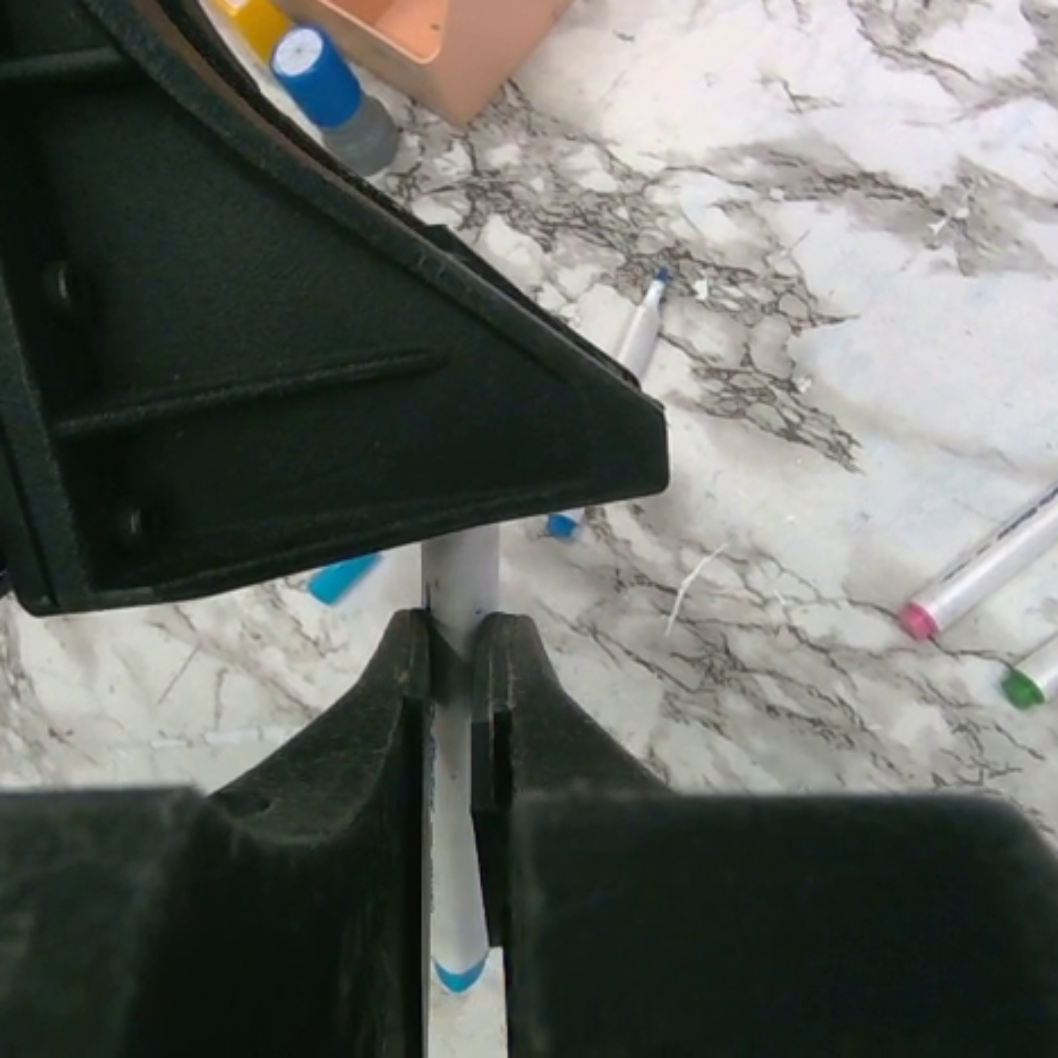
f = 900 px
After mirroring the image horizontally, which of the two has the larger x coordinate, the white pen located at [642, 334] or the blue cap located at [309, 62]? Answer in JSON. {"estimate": "the blue cap"}
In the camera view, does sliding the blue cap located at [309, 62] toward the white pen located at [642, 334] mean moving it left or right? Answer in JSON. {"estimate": "right"}
